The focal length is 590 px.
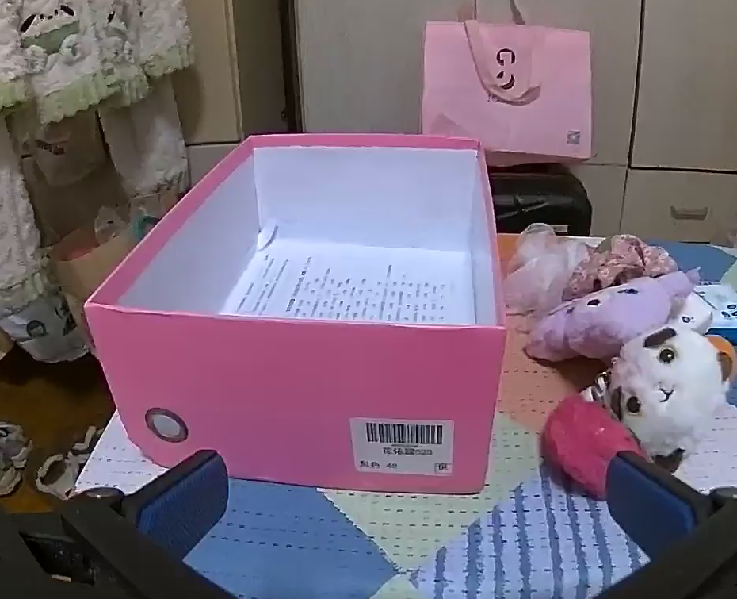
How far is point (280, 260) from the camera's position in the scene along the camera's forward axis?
0.527 metres

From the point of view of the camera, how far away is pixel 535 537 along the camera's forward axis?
271mm

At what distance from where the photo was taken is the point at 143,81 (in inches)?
42.04

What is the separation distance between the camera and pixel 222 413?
287 mm

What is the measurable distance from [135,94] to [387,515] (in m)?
1.031

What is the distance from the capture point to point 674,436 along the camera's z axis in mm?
281

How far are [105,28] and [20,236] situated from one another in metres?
0.400

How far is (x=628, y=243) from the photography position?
0.418 meters

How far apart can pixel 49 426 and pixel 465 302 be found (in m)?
1.218

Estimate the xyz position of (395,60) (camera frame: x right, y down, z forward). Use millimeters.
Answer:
(48, -469, 1098)

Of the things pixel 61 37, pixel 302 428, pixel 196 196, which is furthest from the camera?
pixel 61 37

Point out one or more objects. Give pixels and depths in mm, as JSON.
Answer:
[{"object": "pink box", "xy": [294, 400], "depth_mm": 275}]

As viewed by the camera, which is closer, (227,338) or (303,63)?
(227,338)

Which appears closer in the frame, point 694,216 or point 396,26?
point 396,26

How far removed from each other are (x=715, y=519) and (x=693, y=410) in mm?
231

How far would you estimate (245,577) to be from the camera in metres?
0.261

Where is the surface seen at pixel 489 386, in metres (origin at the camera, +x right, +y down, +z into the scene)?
(0.053, 0.038, 0.256)

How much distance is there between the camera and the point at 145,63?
41.32 inches
